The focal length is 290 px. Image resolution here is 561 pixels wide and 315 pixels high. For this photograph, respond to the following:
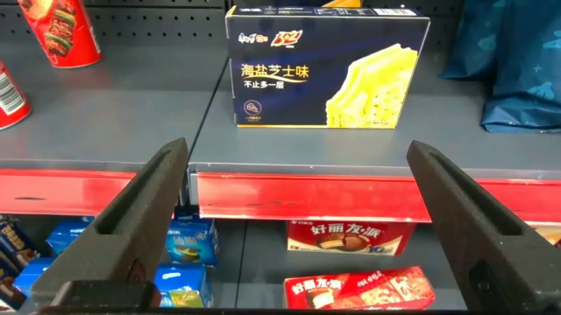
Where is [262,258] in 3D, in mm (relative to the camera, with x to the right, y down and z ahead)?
(-38, 233, 647)

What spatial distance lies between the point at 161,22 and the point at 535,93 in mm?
505

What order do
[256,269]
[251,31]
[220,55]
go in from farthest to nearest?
[256,269] > [220,55] > [251,31]

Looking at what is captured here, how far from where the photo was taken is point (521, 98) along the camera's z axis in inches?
11.30

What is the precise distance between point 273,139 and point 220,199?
78 mm

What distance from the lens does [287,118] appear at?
28.8cm

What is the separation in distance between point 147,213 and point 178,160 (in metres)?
0.031

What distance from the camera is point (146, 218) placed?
0.081 metres

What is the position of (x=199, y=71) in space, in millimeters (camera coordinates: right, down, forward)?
(-114, -123, 404)

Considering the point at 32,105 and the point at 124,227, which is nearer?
the point at 124,227

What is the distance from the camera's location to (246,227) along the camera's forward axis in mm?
700

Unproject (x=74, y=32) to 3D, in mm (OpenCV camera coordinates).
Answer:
(-277, -169, 381)

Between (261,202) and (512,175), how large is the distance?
223 millimetres

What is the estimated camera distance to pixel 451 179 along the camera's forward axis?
0.315 feet

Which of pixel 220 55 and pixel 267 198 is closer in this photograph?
pixel 267 198

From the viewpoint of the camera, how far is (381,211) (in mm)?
255

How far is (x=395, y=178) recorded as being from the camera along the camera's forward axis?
9.64 inches

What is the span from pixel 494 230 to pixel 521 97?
0.295 m

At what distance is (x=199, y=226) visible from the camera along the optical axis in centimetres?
55.5

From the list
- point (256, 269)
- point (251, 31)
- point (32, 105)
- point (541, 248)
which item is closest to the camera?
point (541, 248)

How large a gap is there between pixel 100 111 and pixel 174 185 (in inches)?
10.79

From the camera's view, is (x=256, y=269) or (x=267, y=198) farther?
(x=256, y=269)

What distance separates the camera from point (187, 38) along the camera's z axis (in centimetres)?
47.4
